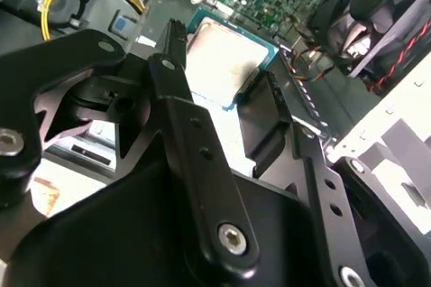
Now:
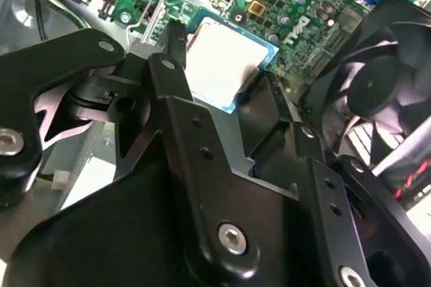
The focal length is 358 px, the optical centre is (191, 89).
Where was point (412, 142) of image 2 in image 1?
[401, 24]
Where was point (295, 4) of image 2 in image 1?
out of view
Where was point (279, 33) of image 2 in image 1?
out of view
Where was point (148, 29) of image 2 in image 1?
out of view
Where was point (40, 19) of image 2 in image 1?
out of view
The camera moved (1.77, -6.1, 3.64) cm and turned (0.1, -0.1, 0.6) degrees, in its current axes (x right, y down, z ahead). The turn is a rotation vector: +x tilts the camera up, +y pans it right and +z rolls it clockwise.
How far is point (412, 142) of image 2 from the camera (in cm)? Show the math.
Match in image 1: (401, 24)
Lens distortion: small
With the camera's turn undone = (401, 24) rotated by (-0.1, 0.1, -0.6) degrees = (401, 22)
Parallax in y = 22 - 142 = -120 px
Pixels from centre = 22 - 89 = -67 px
Depth = (focal length · move down - pixels from centre · move ahead) / parallax = (358 · (-6.1) - (-67) · 3.64) / (-120) = (-2183.8 - (-243.88)) / (-120) = -1939.92 / (-120) = 16.2 cm
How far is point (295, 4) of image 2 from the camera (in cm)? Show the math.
Match in image 1: out of view, so can't triangulate
Depth by eye ≈ 27.3 cm
